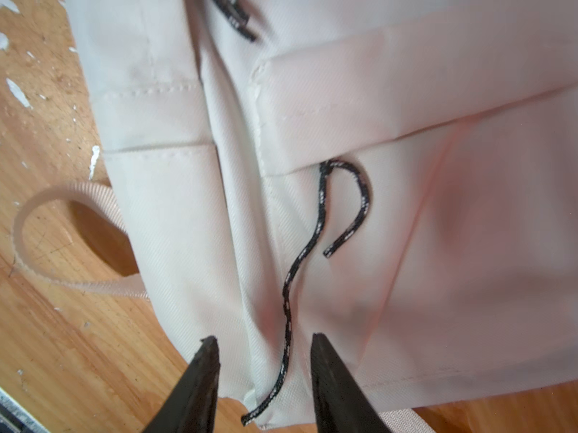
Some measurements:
Query: Operator here: in the gripper camera, should I jog up or down to aim at the white webbing strap at 91,194?
Result: Up
Query: sideways offset the white webbing strap at 91,194 vs gripper
Result: Left 10 centimeters
Query: How far should the end effector advance along its axis to be level with the white webbing strap at 91,194?
Result: 7 centimeters
